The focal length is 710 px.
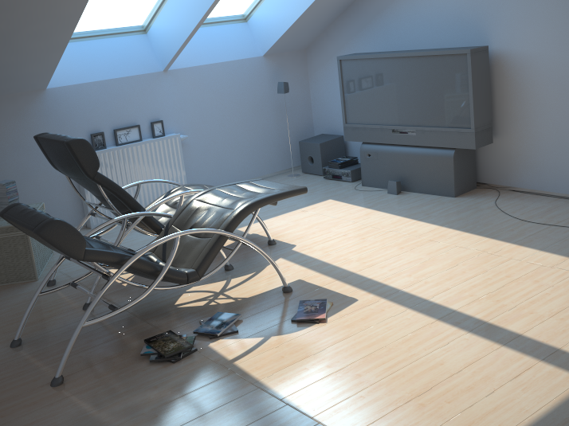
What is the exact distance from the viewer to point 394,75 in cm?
723

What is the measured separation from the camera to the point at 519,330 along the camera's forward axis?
164 inches

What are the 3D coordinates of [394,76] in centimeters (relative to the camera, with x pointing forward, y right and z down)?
(723, 114, -140)

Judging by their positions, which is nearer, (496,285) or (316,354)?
(316,354)

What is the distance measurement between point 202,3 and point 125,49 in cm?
127

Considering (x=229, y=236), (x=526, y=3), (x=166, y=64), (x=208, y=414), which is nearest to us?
(x=208, y=414)

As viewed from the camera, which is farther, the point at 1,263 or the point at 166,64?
the point at 166,64

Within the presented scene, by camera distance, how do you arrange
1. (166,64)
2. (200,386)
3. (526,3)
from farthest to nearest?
(166,64) > (526,3) > (200,386)

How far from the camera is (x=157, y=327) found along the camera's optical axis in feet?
15.7

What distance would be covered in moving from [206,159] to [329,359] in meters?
4.59

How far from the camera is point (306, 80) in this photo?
29.6ft

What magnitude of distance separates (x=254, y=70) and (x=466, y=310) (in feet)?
16.0

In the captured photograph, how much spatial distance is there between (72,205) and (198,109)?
1822 mm

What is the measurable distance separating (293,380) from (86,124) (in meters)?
4.41

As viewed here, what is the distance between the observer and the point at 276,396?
3.75 metres

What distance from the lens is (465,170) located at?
23.3 ft

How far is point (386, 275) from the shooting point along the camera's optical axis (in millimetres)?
5233

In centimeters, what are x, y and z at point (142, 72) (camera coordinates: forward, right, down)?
(762, -155, -153)

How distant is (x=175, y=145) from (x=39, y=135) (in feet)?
8.06

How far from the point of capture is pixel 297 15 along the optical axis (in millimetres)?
7854

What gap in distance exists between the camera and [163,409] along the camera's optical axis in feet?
12.3

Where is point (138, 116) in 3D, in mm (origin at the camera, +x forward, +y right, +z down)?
(7659, -1598, -1054)
